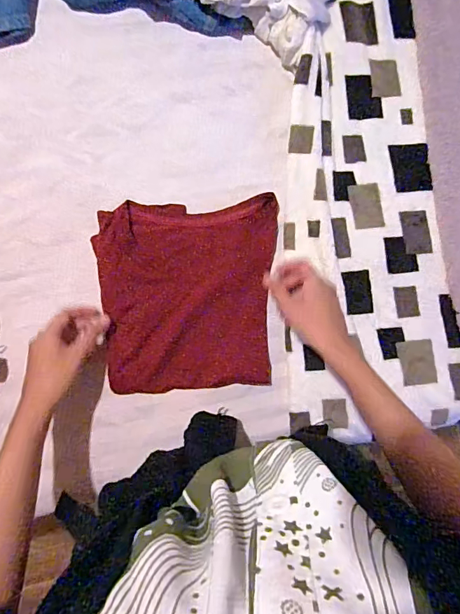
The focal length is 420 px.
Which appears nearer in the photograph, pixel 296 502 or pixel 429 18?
pixel 296 502

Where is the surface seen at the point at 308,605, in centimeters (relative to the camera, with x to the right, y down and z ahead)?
(3.6, 13.4, 20.3)

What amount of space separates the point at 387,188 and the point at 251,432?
1.199 ft

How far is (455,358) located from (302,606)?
0.445m

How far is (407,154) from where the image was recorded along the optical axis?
0.541 m

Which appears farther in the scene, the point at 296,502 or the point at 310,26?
the point at 310,26

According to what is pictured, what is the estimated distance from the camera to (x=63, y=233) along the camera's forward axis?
0.525m

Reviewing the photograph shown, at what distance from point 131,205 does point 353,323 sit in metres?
0.320

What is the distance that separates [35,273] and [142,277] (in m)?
0.133

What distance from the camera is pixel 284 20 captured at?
0.495m

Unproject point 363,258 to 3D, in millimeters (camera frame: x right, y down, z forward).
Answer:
(177, -66, 544)

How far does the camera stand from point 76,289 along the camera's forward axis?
20.73 inches

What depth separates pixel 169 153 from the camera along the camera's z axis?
531mm

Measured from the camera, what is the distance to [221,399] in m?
0.546

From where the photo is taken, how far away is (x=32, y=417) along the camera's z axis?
42.5cm

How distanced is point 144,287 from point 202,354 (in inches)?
4.38

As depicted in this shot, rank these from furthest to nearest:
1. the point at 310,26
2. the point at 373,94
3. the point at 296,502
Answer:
1. the point at 373,94
2. the point at 310,26
3. the point at 296,502

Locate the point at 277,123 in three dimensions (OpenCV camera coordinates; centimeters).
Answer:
(6.1, -23.9, 52.3)

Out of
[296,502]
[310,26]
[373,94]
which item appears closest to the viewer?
[296,502]

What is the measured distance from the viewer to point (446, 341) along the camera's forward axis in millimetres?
553

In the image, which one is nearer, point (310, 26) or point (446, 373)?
point (310, 26)

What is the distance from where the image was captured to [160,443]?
530 mm

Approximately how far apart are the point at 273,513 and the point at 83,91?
51.1 cm
